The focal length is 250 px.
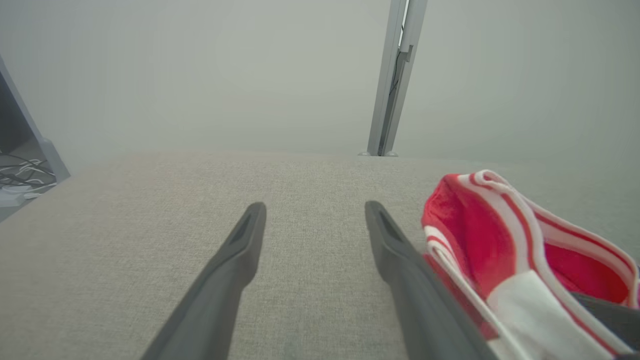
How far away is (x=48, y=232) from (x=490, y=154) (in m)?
0.894

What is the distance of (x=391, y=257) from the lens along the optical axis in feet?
0.258

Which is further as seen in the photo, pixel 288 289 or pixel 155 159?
pixel 155 159

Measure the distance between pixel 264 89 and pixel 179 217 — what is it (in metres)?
0.461

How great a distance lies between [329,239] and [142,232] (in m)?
0.179

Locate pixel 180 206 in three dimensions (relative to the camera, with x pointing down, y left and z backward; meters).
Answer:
(0.029, 0.151, -0.265)

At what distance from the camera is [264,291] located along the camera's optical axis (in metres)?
0.180

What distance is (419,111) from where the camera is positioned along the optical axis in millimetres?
647

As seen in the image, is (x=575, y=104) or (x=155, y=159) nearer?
(x=155, y=159)

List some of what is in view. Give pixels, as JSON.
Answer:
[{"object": "garment", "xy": [466, 235]}]

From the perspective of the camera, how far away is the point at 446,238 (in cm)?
15.0

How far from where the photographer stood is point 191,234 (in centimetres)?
22.9

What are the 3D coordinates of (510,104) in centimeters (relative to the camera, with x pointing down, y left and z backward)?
(-19.3, -48.4, -62.2)

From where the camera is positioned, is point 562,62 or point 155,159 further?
point 562,62

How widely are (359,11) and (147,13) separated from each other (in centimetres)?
47.3

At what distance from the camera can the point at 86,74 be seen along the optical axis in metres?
0.623

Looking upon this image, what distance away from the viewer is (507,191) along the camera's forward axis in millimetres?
135

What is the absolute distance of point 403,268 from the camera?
0.073 metres
